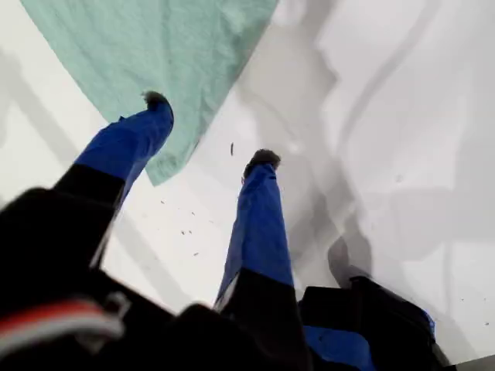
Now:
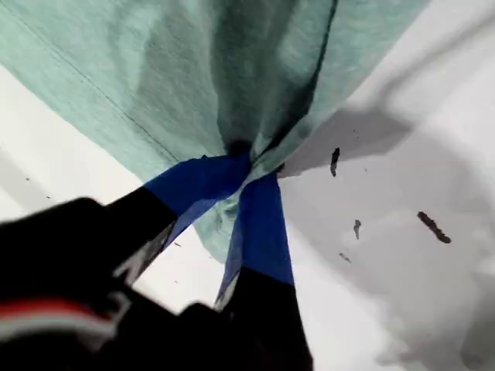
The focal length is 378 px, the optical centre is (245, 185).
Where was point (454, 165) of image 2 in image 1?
[290, 135]
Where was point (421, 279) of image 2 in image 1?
[285, 198]
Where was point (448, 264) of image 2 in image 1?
[294, 187]
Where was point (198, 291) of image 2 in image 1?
[172, 230]
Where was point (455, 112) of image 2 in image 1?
[287, 112]
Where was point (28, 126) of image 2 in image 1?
[96, 122]
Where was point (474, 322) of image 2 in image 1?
[310, 223]
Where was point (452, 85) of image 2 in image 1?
[284, 101]
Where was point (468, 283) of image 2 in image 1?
[303, 197]
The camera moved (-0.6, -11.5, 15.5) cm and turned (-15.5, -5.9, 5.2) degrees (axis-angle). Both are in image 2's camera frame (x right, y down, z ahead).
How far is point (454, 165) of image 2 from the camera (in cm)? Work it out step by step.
In image 1: (290, 135)
Lens distortion: small
With the camera's turn undone = (290, 135) rotated by (15.5, 5.9, -5.2) degrees = (325, 16)
Parallax in y = 16 - 165 = -149 px
Pixels from centre = 16 - 185 = -169 px
Depth = (focal length * move down - pixels from centre * move ahead) / parallax = (378 * (-11.5) - (-169) * 15.5) / (-149) = (-4347 - (-2619.5)) / (-149) = -1727.5 / (-149) = 11.6 cm
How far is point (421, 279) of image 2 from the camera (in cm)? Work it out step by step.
In image 1: (285, 198)
Lens distortion: small
With the camera's turn undone = (285, 198) rotated by (15.5, 5.9, -5.2) degrees = (323, 88)
Parallax in y = 88 - 279 = -191 px
Pixels from centre = 88 - 185 = -97 px
Depth = (focal length * move down - pixels from centre * move ahead) / parallax = (378 * (-11.5) - (-97) * 15.5) / (-191) = (-4347 - (-1503.5)) / (-191) = -2843.5 / (-191) = 14.9 cm
